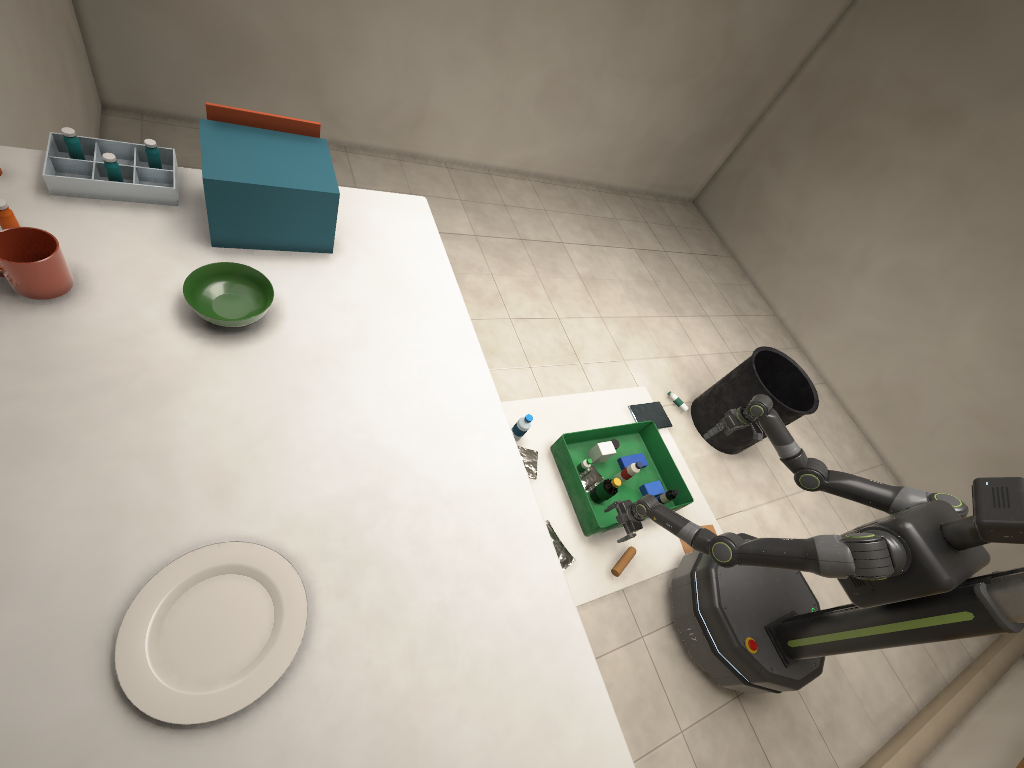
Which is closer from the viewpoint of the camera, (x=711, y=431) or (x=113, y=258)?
(x=113, y=258)

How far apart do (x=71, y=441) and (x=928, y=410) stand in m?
3.711

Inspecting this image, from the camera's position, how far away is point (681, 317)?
299.7 cm

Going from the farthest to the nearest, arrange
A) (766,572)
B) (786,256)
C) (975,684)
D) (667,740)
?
(786,256), (975,684), (766,572), (667,740)

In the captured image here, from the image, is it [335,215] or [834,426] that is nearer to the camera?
[335,215]

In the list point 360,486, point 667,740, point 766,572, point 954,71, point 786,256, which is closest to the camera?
point 360,486

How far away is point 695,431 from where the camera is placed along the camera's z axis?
96.75 inches

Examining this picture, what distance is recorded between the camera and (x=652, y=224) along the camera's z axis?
3540mm

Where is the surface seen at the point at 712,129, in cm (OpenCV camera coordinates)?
(145.3, -184.4, 342.8)

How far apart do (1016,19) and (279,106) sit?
367.0cm

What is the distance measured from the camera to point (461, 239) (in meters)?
2.586

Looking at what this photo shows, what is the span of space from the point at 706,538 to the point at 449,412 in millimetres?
948

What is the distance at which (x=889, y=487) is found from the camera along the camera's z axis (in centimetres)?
150.1

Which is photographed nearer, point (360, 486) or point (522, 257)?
point (360, 486)

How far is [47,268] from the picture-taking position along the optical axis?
82.6cm

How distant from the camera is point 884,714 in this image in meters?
1.948

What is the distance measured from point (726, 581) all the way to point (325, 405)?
150.9 cm

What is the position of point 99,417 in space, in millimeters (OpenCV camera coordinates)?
(-696, 57, 799)

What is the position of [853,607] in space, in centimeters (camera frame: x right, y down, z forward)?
(103.9, 68.0, 143.9)

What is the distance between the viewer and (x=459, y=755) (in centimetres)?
73.4

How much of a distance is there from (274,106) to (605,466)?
2.383 meters

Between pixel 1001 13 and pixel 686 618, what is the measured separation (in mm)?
3329

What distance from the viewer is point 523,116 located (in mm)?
2850
